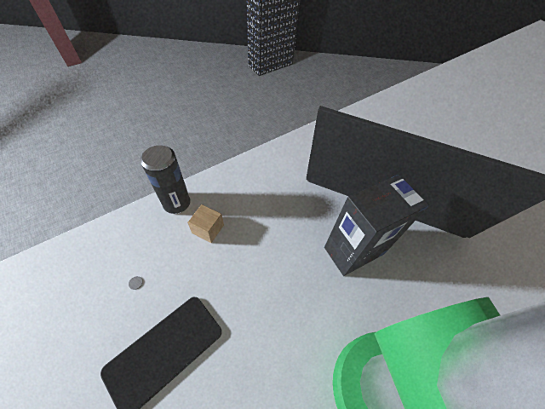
* **the laptop at (427, 166) camera distance:** 41.5 centimeters.
* **the can at (166, 178)–the laptop at (427, 166) distance:** 40.1 centimeters.
* **depth at the box at (373, 223):** 35.8 centimeters.
* **the can at (166, 178) range from camera:** 45.0 centimeters.
* **the point at (272, 384) depth (from camera):** 39.2 centimeters.
* **the point at (478, 165) depth from viewpoint:** 37.6 centimeters.
* **depth reading for the phone at (160, 355):** 39.8 centimeters.
* **depth of the point at (344, 267):** 46.8 centimeters.
